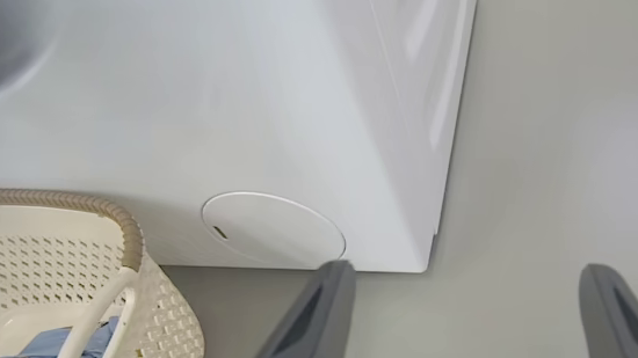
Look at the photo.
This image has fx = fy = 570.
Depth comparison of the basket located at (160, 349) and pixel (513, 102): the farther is pixel (513, 102).
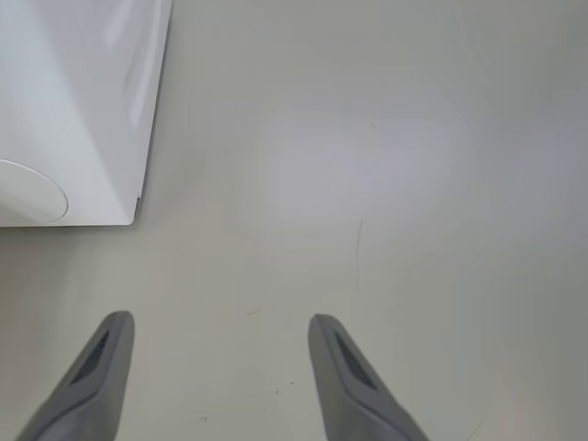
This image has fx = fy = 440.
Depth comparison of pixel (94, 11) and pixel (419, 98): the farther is pixel (419, 98).
